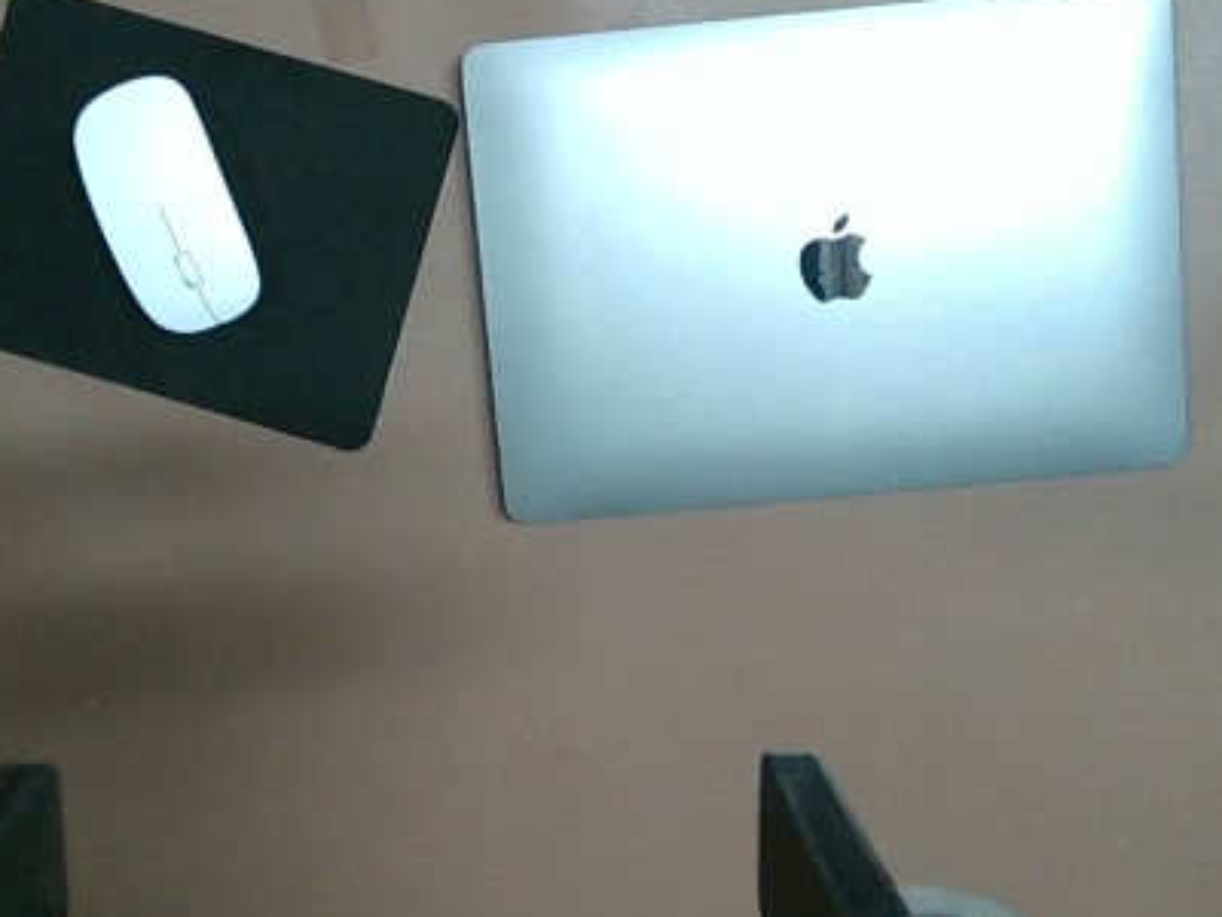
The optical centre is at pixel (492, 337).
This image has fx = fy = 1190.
Using a camera-centered coordinate system with x right, y down, z forward, where is the silver-grey laptop, in centimeters?
Answer: (16.0, -3.8, 51.4)
xyz of the white mouse relative to the camera, in centimeters, axes x right, y down, z forward.
Answer: (-13.9, -5.2, 50.5)
